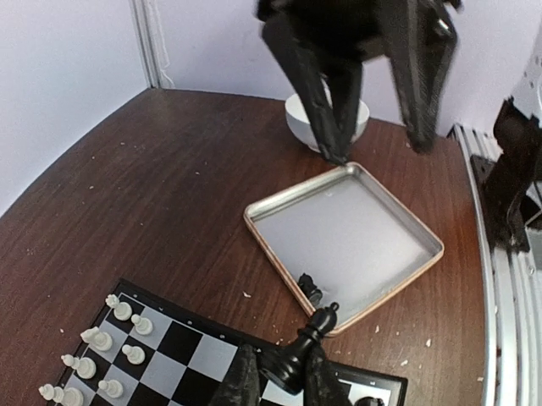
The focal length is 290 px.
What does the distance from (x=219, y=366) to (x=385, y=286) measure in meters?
0.172

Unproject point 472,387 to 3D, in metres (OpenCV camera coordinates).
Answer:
(0.178, 0.162, 0.186)

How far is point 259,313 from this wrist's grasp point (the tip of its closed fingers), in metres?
0.162

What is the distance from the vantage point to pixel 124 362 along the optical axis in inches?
7.68

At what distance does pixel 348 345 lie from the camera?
227 mm

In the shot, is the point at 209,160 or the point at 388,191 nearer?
the point at 388,191

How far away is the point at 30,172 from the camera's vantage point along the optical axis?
0.398m

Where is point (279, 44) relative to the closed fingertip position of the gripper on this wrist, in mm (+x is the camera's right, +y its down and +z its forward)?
(-1, -133, 27)

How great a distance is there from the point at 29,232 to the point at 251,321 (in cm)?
35.6

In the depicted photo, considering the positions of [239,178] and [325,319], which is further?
[239,178]

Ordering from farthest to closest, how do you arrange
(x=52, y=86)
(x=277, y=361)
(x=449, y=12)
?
(x=52, y=86) > (x=449, y=12) > (x=277, y=361)

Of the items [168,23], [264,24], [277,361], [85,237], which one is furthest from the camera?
[168,23]

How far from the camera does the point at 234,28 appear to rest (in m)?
0.510

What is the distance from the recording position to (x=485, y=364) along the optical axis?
19.8cm

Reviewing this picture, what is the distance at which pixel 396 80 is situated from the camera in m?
0.090

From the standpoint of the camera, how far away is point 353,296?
0.257 m

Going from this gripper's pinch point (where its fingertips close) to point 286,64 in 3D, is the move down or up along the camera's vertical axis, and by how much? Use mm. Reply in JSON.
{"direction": "up", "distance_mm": 121}

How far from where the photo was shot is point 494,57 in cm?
36.9

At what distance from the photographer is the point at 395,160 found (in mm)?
403

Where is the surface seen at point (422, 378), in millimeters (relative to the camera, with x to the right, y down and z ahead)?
(126, 147, 200)

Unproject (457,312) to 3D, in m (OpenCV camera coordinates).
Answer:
(0.182, 0.103, 0.239)

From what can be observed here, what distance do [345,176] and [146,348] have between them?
1.005ft

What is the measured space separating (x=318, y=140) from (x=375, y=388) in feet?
0.626

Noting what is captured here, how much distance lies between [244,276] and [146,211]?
0.520 ft

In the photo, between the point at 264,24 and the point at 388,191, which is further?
the point at 388,191

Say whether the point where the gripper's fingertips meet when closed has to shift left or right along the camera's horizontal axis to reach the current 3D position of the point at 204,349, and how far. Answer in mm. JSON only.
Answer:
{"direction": "left", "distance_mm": 62}

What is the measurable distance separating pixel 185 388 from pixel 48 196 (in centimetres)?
38.0
